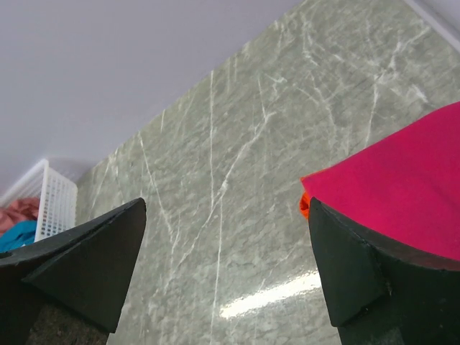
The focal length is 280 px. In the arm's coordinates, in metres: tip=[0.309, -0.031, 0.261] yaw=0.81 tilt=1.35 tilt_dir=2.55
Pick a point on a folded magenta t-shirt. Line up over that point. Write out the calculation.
Folded magenta t-shirt: pixel (402, 180)
Where the gripper would land: (355, 256)
Error right in the image ≈ 0.071 m
Error up in the image ≈ 0.060 m
Image right, in the arm's axes = (cos(yaw), sin(yaw)) = (cos(0.81), sin(0.81)) = (0.689, 0.724)
Image up, in the arm's axes = (-sin(yaw), cos(yaw)) = (-0.724, 0.689)
Move = error right × image right + error up × image up = 0.071 × (0.689, 0.724) + 0.060 × (-0.724, 0.689) = (0.005, 0.093) m
Target = tip + move = (0.309, -0.031) + (0.005, 0.093) = (0.314, 0.062) m
Length of the move = √(0.005² + 0.093²) = 0.093 m
Already lined up (within 0.02 m)? 0.093 ≥ 0.02, so no
